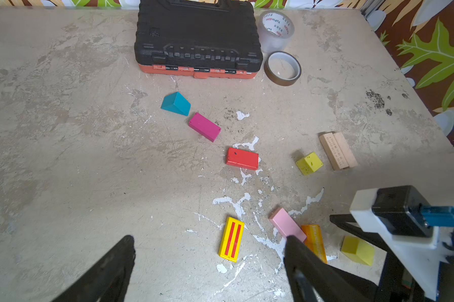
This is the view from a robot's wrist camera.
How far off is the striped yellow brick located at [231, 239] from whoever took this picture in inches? Around 11 in.
